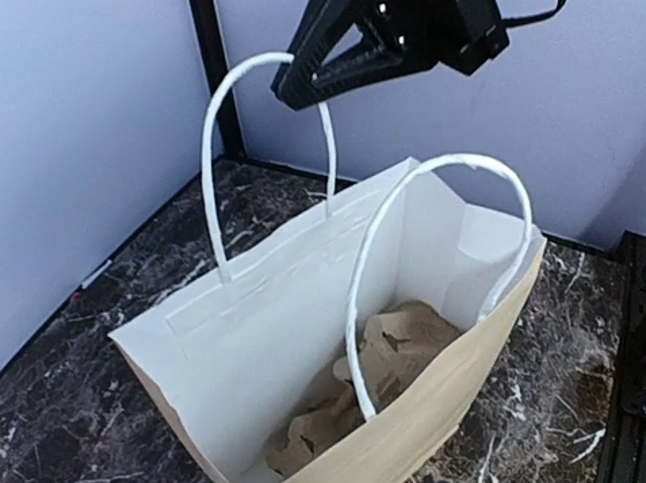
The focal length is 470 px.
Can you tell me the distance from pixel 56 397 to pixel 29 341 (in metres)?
0.140

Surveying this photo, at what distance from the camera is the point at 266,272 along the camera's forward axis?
264 mm

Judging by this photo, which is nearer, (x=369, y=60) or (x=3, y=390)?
(x=369, y=60)

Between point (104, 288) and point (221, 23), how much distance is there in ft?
1.594

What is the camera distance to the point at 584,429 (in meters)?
0.408

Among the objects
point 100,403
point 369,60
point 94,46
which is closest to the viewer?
point 369,60

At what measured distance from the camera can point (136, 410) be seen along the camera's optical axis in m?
0.478

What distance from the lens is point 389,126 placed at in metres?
0.727

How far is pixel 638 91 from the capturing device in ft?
1.608

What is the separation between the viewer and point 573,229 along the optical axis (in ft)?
2.195

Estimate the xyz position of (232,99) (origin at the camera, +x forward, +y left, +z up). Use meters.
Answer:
(0.839, 0.170, 0.269)

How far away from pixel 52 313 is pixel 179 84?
43.1cm

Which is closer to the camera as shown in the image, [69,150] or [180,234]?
[69,150]

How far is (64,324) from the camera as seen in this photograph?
1.918 feet

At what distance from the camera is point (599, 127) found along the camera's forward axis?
1.805 ft

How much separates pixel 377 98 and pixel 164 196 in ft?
1.314

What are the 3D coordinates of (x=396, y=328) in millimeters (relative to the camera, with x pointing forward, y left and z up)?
(331, -53, -63)

